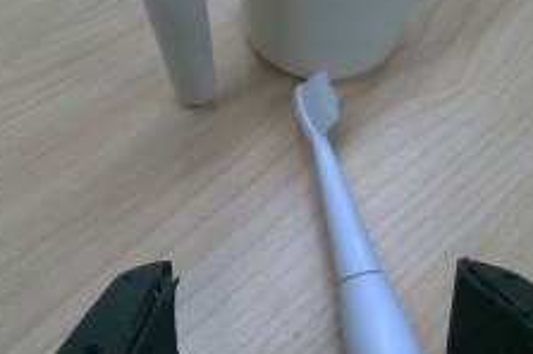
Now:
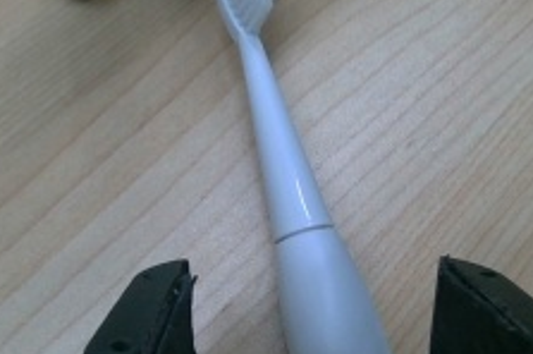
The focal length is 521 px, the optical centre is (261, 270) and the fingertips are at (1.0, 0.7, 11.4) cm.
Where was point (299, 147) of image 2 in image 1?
[356, 213]
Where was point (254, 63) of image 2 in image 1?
[324, 153]
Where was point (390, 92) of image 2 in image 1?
[421, 179]
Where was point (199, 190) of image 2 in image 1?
[277, 245]
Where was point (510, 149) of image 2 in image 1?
[512, 223]
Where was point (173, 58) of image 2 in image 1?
[259, 149]
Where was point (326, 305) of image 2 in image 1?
[377, 331]
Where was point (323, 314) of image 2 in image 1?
[376, 337]
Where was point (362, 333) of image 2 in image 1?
[405, 352]
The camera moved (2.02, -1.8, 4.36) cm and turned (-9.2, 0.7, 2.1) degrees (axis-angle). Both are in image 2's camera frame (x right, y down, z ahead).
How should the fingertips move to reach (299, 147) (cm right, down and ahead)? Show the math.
Same point in image 1: (356, 213)
Lens distortion: small
With the camera's turn undone = (356, 213) rotated by (9.2, -0.7, -2.1) degrees = (349, 123)
Disparity in x = 349 - 299 = 50 px
Pixels from centre = 349 - 261 = 88 px
Depth = (focal length * move right - pixels from centre * move ahead) / disparity = (521 * 2.02 - 88 * 4.36) / 50 = (1052.42 - 383.68) / 50 = 668.74 / 50 = 13.4 cm
Right of the camera = (x - centre x) * depth / focal length = (299 - 261) * 13.4 / 521 = 1.0 cm
Down from the camera = (y - centre y) * depth / focal length = (147 - 270) * 13.4 / 521 = -3.2 cm
Offset = (right, down, depth) - fingertips = (1.0, -3.2, 13.4) - (1.0, 0.7, 11.4) = (0.0, -3.9, 2.0) cm
Between the fingers? no
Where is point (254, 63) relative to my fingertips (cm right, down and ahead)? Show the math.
Same point in image 1: (324, 153)
Lens distortion: small
With the camera's turn undone = (324, 153) rotated by (9.2, -0.7, -2.1) degrees = (314, 59)
Disparity in x = 314 - 254 = 60 px
Pixels from centre = 314 - 261 = 53 px
Depth = (focal length * move right - pixels from centre * move ahead) / disparity = (521 * 2.02 - 53 * 4.36) / 60 = (1052.42 - 231.08) / 60 = 821.34 / 60 = 13.7 cm
Right of the camera = (x - centre x) * depth / focal length = (254 - 261) * 13.7 / 521 = -0.2 cm
Down from the camera = (y - centre y) * depth / focal length = (63 - 270) * 13.7 / 521 = -5.4 cm
Offset = (right, down, depth) - fingertips = (-0.2, -5.4, 13.7) - (1.0, 0.7, 11.4) = (-1.2, -6.1, 2.3) cm
Between the fingers? no
